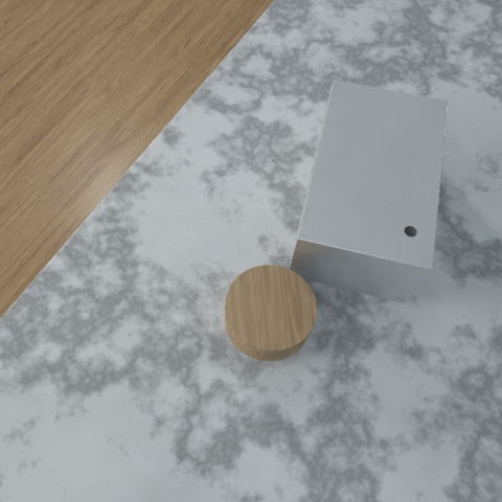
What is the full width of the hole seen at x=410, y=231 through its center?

About 0.7 centimeters.

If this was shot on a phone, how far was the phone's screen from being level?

About 28°.

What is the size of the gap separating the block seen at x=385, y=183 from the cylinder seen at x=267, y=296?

About 0.6 centimeters.

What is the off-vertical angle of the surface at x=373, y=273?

About 0°.

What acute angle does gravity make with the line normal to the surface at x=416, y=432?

About 0°.

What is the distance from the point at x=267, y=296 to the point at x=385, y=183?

About 9.6 centimeters.

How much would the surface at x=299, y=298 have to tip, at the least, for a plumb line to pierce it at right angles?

About 0°.

